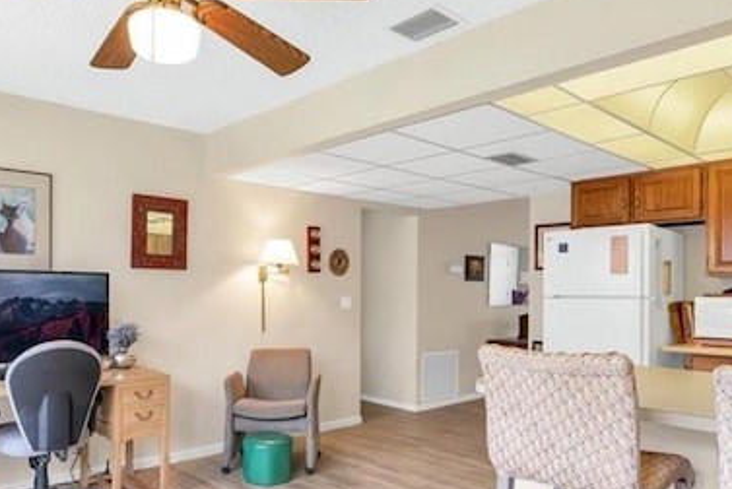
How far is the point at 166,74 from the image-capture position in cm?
316

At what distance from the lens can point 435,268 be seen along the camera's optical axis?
21.0 ft

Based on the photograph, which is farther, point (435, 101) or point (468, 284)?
point (468, 284)

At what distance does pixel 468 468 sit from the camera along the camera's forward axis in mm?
4092

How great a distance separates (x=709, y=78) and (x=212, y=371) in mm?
4124

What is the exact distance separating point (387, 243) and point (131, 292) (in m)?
3.24

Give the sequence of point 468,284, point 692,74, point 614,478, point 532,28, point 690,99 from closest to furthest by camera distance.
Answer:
point 614,478 < point 532,28 < point 692,74 < point 690,99 < point 468,284

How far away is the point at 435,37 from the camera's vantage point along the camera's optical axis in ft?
9.10

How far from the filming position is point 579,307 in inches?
174

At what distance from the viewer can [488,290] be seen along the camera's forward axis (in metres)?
7.26

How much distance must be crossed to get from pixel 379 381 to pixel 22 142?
14.7 feet

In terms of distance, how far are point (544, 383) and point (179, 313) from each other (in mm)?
3242

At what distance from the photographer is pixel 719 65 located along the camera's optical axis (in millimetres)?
3072

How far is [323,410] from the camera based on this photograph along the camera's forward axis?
203 inches

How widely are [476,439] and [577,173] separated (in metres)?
2.46

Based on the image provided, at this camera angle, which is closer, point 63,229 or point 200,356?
point 63,229

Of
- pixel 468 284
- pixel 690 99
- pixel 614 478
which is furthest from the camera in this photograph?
pixel 468 284

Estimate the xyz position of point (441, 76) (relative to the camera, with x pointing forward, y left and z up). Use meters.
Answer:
(2.81, -0.36, 0.81)

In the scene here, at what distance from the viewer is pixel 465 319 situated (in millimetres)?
6818

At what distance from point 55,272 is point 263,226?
1822 millimetres

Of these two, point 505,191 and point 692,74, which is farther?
point 505,191

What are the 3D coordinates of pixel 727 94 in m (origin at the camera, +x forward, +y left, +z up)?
(4.20, -2.52, 1.03)

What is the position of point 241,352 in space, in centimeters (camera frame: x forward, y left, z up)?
(455, 108, -94)
